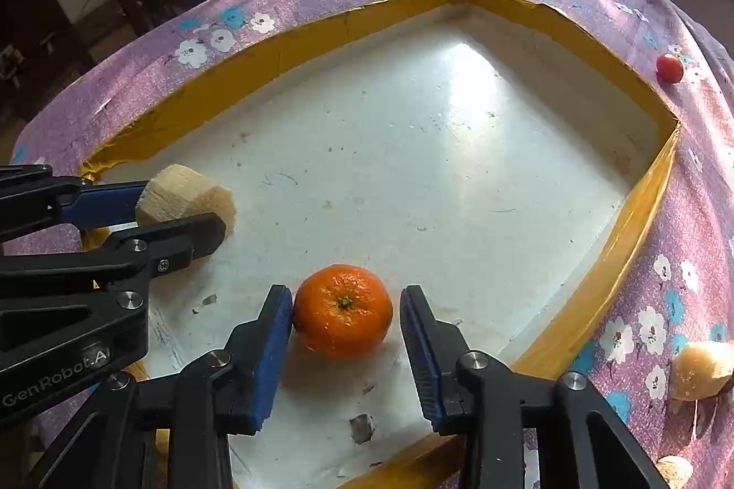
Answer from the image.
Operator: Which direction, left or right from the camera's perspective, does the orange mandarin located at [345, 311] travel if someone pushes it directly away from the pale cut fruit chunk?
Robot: right
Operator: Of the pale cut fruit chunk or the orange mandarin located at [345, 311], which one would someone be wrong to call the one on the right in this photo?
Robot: the pale cut fruit chunk
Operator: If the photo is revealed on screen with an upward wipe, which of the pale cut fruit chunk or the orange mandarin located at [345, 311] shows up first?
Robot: the orange mandarin
